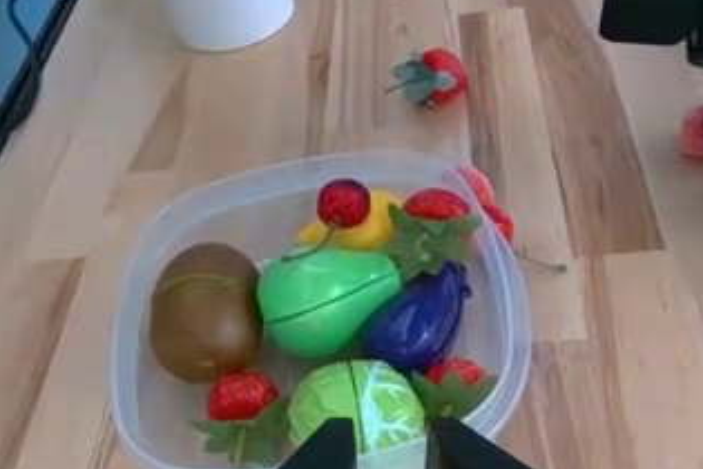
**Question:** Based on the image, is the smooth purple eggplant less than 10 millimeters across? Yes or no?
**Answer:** no

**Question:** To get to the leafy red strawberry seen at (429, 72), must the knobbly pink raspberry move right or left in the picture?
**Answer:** left

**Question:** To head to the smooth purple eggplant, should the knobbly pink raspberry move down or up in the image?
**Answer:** down

